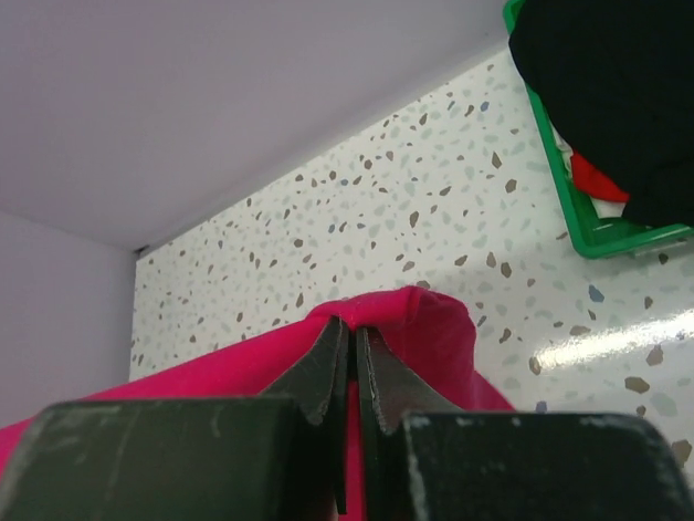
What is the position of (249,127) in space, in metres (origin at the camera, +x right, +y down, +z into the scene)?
(-0.160, -0.218, 0.718)

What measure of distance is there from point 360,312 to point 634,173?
40.2 centimetres

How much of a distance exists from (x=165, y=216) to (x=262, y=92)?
1.348ft

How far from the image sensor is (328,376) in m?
0.087

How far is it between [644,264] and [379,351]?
18.24 inches

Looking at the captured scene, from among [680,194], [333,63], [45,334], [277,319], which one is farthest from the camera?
[45,334]

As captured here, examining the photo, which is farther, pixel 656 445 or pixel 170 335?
pixel 170 335

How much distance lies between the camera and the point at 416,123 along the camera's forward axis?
0.672 meters

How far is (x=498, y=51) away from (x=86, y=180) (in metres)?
0.726

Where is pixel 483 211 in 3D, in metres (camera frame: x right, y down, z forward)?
(0.180, -0.064, 0.570)

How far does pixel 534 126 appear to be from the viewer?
56.0 cm

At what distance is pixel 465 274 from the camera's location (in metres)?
0.561

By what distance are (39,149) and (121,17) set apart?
31.0 cm

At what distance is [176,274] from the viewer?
930mm

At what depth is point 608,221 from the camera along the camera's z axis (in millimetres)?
464

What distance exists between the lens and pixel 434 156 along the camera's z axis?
2.089 ft

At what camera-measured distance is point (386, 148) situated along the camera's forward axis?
2.273 feet

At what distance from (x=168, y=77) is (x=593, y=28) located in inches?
21.09

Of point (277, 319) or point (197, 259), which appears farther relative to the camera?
point (197, 259)

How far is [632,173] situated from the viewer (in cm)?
41.9

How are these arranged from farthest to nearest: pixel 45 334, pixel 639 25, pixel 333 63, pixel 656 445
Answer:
pixel 45 334 > pixel 333 63 > pixel 639 25 > pixel 656 445

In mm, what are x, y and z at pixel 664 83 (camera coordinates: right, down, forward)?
(305, -170, 408)

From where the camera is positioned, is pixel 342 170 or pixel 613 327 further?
pixel 342 170
